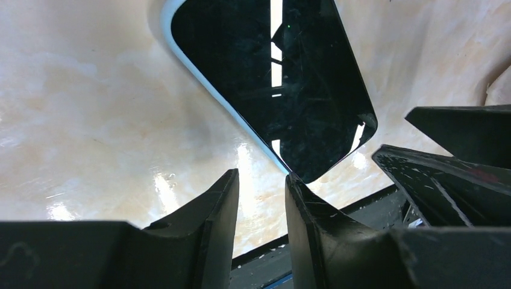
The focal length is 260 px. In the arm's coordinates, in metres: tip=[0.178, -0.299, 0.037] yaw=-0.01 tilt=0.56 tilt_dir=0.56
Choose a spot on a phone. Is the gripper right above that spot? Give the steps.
Phone: pixel (263, 49)
Going straight down, the gripper lands at: (240, 153)
Gap right in the picture ≈ 0.012 m
Gap up in the picture ≈ 0.065 m
Picture right, in the arm's axes = (cos(yaw), sin(yaw)) = (cos(-0.01), sin(-0.01)) = (1.000, -0.010)
Picture up, in the arm's axes = (-sin(yaw), cos(yaw)) = (0.010, 1.000)
Move = gap right × picture right + gap up × picture up = 0.012 × (1.000, -0.010) + 0.065 × (0.010, 1.000) = (0.013, 0.065) m
Goal = tip + move = (0.178, -0.299) + (0.013, 0.065) = (0.191, -0.234) m
Distance to move = √(0.013² + 0.065²) = 0.066 m
Lined up (within 0.02 m)? 0.066 ≥ 0.02, so no
